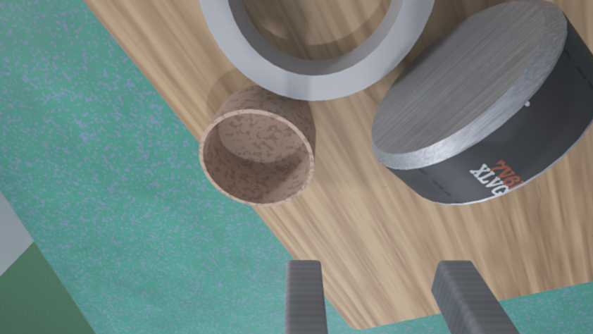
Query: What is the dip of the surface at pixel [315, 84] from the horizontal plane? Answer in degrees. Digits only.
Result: 0
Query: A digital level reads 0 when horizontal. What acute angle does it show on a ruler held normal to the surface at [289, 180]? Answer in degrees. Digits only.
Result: 1
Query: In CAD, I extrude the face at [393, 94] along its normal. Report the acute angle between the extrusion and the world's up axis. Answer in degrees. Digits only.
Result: 90
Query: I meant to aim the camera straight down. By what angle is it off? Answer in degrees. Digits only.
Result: 35
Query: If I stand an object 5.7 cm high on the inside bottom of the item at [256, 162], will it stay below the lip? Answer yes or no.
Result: No
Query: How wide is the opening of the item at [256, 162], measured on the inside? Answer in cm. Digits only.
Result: 6.0
